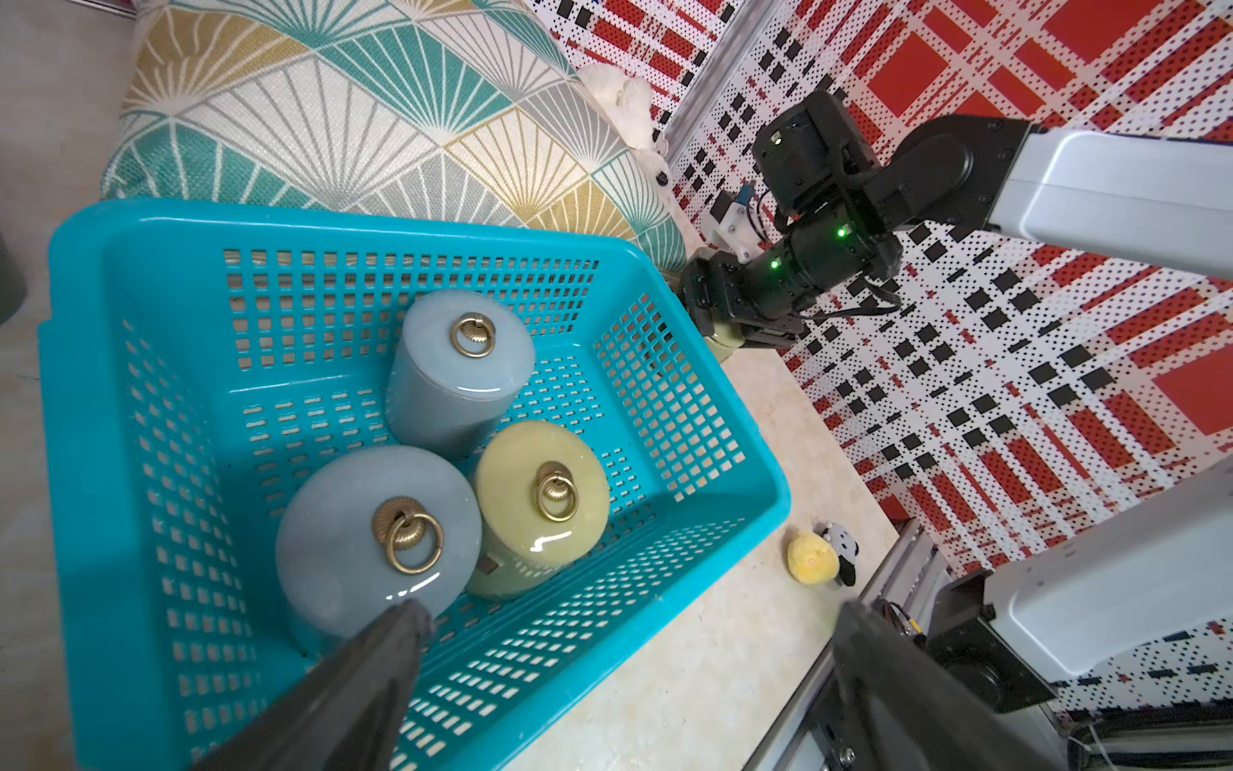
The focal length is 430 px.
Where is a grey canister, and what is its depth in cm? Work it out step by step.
Position in the image: (464, 360)
Edge pixels: (395, 353), (517, 394)
Size in pixels = sqrt((517 - 395)^2 + (394 - 353)^2) = 129 px
Physical size: about 7.2 cm
Distance = focal length * physical size / size in pixels = 430 * 7.2 / 129 = 24.0 cm
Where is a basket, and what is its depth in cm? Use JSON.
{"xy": [220, 333], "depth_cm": 23.6}
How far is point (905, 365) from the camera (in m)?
0.635
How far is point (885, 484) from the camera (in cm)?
67.6
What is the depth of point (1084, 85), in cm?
48.0
